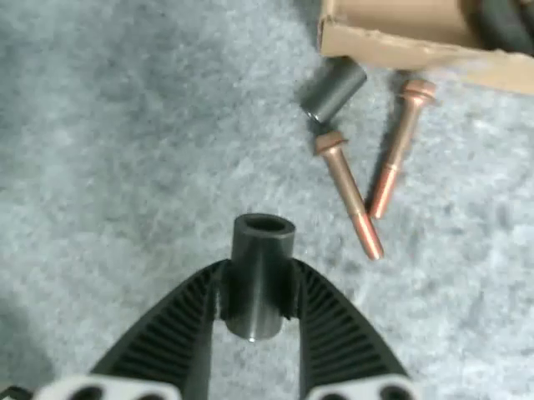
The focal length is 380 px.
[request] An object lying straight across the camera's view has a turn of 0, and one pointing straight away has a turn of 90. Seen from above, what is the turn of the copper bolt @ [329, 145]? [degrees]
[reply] 64 deg
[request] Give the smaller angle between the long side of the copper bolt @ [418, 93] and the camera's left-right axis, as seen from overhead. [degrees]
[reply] 70 deg
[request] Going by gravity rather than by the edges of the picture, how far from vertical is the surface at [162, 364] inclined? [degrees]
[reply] 13 deg
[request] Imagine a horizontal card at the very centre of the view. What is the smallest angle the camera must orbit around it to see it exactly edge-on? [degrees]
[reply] 82 deg
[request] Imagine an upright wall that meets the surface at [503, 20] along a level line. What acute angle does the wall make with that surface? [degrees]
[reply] 78 deg
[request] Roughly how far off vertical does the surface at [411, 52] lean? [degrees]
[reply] 3 deg
